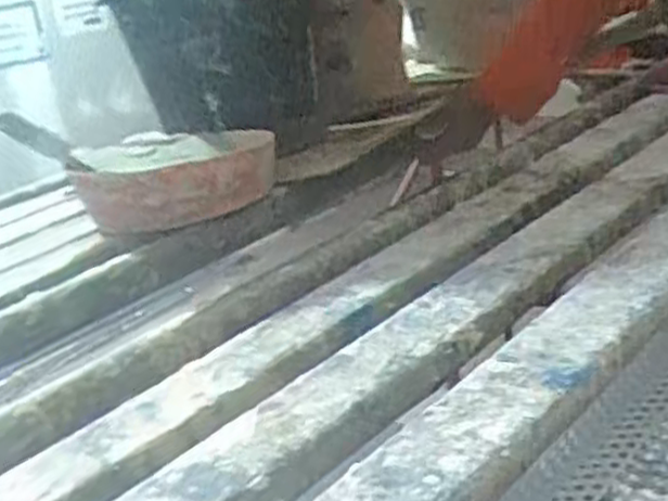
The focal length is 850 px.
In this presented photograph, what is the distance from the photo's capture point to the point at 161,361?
0.652 metres

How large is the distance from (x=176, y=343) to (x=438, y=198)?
13.85 inches

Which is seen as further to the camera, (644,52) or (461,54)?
(644,52)

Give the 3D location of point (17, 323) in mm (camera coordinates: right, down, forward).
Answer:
(-243, 56, 647)

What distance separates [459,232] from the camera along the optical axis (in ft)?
2.614

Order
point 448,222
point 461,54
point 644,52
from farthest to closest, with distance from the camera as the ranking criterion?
point 644,52, point 461,54, point 448,222

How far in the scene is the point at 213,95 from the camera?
975 mm

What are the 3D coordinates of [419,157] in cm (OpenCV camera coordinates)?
(10.2, -11.1, 102.5)

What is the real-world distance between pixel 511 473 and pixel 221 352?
247 millimetres

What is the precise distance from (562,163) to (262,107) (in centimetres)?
35.0

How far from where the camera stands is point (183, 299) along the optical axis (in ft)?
2.412

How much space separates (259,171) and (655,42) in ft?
4.097

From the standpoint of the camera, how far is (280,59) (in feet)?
3.224

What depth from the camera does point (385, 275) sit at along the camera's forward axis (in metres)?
0.724

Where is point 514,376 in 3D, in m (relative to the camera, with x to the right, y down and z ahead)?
(0.115, 0.081, 0.548)

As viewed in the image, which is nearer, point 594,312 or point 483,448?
point 483,448

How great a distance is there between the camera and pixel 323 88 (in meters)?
1.047

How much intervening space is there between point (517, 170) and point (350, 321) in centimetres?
39.1

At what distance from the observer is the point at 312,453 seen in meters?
0.507

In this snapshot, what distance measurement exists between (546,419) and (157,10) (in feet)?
2.089

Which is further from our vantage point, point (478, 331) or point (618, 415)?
point (478, 331)

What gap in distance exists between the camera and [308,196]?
0.889 metres

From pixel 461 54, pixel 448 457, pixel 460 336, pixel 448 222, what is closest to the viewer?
pixel 448 457
